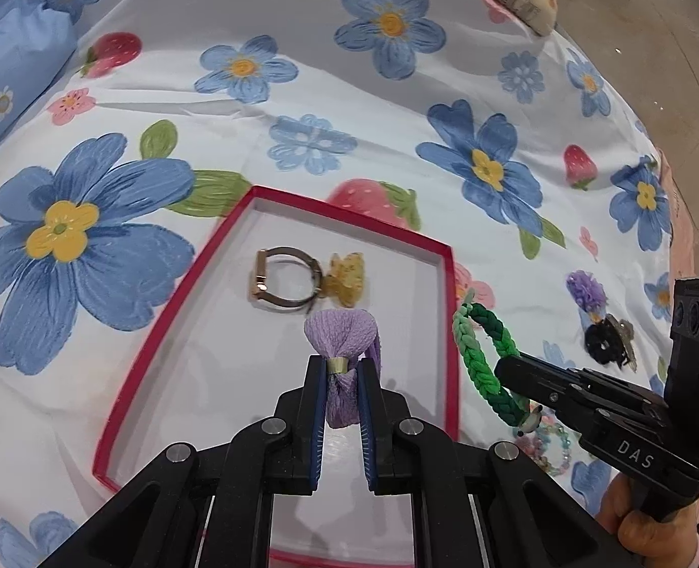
Need to know the nearer one: the surface at (443, 281) or the red tray @ (152, 339). Answer in a sentence.
Between the surface at (443, 281) and the red tray @ (152, 339), the one more in the foreground is the red tray @ (152, 339).
Not the pixel distance, the real one: how far is the surface at (426, 374) from the red tray @ (152, 339)? Answer in a sentence.
The segment joining the surface at (426, 374) and the red tray @ (152, 339) has a length of 8.1 in.
What is the direct line distance between the surface at (497, 347) and the surface at (443, 281)? Answer in a sentence.
The vector from the surface at (497, 347) to the surface at (443, 281) has a length of 5.4 in.
The surface at (128, 302) — depth? Answer in a sentence.
The camera is separated from the surface at (128, 302) by 7.5 in.
Seen from the camera, which is farther off, the surface at (434, 35) or the surface at (426, 374)? Answer in a sentence.
Out of the surface at (434, 35) and the surface at (426, 374), the one further from the camera is the surface at (434, 35).
How far are the surface at (516, 421) and the surface at (128, 302) from each other? Answer in a sentence.
The Euclidean distance from the surface at (516, 421) to the surface at (128, 302) measures 10.7 in.
Camera-to-surface at (134, 197) range? Answer in a sentence.
Looking through the camera, the surface at (134, 197) is about 9.4 in away.
